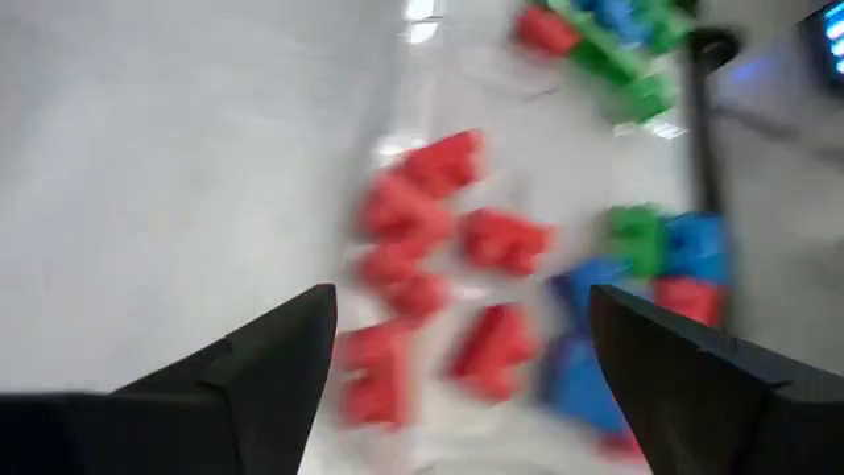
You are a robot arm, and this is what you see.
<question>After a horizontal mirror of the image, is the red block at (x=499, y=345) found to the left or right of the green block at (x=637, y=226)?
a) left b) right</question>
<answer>b</answer>
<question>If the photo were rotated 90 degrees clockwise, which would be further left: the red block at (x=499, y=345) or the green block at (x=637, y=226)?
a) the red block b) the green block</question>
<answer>a</answer>
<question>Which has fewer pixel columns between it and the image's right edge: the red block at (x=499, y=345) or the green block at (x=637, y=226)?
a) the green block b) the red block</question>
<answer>a</answer>
